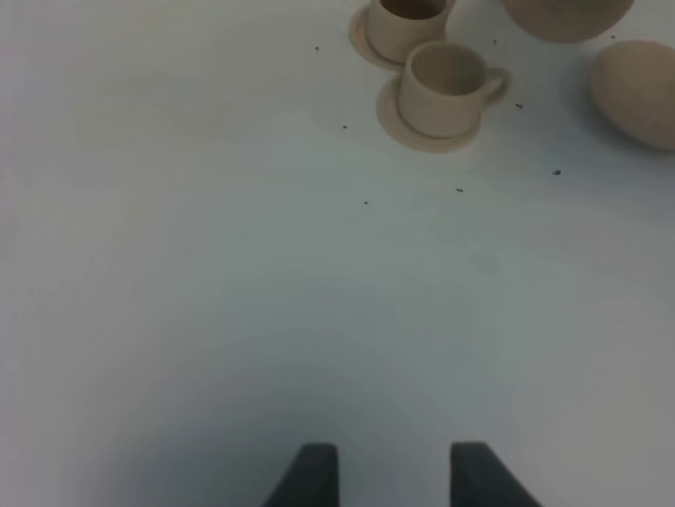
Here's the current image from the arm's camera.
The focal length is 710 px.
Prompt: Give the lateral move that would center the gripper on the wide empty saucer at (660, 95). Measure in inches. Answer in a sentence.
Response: Compared with the fingertips, the wide empty saucer at (660, 95) sits off to the side by 7.5 in right.

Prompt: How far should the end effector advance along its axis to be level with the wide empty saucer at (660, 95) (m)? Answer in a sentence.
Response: Only counting the approach direction, the wide empty saucer at (660, 95) is forward of the fingertip plane by 0.399 m.

